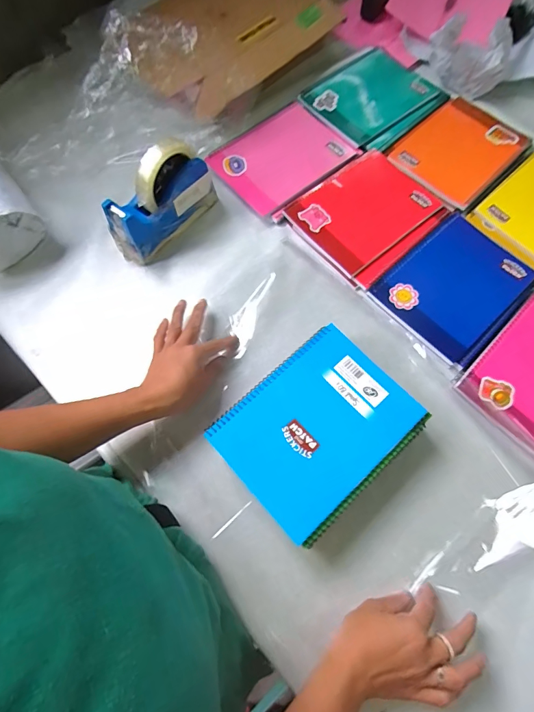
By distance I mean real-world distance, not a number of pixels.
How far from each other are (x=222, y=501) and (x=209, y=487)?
0.022 m

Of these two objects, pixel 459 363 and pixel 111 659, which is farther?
pixel 459 363

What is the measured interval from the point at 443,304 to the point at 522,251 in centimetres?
15.2

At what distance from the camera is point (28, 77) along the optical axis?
686 millimetres

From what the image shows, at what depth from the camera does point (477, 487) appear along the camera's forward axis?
449 mm

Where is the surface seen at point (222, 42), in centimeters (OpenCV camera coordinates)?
(-6.2, -44.1, 53.9)

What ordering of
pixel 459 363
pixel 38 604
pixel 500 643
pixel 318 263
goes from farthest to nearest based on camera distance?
pixel 318 263, pixel 459 363, pixel 500 643, pixel 38 604

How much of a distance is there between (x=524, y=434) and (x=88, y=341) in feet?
1.878

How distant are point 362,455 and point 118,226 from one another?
42.1 centimetres

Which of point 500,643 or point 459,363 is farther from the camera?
point 459,363

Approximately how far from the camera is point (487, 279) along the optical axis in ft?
1.763

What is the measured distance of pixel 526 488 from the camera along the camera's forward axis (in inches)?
16.67

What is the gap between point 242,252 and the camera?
566 mm

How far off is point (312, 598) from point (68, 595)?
0.290m

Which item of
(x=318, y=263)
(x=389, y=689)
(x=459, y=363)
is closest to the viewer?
(x=389, y=689)

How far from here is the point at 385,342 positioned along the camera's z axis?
1.697 feet

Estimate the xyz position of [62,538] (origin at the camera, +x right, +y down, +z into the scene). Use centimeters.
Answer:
(-11.7, 10.5, 22.1)

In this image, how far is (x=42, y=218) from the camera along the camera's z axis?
1.731ft

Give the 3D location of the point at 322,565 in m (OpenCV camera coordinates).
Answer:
(0.060, 0.229, 0.421)

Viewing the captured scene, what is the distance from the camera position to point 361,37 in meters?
0.765

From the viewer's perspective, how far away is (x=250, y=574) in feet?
1.368

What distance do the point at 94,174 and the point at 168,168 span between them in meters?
0.182

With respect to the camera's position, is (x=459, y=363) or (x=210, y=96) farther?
(x=210, y=96)
